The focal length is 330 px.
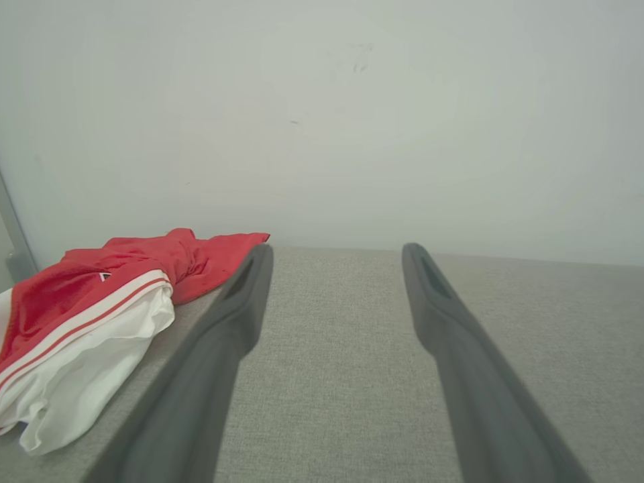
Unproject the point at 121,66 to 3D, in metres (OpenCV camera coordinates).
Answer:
(-0.344, -0.301, 0.567)

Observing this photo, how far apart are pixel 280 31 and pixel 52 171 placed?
1.752 ft

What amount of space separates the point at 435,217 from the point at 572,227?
0.27 metres

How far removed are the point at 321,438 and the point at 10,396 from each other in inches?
8.30

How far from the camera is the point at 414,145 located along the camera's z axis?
565 millimetres

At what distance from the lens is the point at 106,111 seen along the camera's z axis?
1.986ft

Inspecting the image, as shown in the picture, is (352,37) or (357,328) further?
(352,37)

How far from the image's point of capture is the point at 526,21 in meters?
0.46

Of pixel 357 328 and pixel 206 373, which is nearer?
pixel 206 373

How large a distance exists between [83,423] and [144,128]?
52.2 centimetres

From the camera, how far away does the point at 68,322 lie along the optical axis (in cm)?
27.5

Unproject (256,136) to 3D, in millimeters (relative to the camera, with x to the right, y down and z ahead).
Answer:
(-117, -188, 592)

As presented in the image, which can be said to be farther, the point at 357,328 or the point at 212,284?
the point at 212,284

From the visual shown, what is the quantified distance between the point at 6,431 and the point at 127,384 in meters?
0.08

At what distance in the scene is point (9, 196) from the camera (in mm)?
711

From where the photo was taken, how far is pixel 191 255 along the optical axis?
425 mm

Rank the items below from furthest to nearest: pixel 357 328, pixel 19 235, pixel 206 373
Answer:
1. pixel 19 235
2. pixel 357 328
3. pixel 206 373

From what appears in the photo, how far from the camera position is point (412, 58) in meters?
0.51

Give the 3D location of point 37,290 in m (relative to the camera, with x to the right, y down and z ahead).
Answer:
(-0.239, 0.041, 0.286)

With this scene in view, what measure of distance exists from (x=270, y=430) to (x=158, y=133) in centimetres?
56.6

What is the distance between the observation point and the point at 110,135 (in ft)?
2.05

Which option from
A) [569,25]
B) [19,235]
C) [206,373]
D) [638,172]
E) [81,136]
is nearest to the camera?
[206,373]

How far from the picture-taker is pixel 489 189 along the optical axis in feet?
1.91
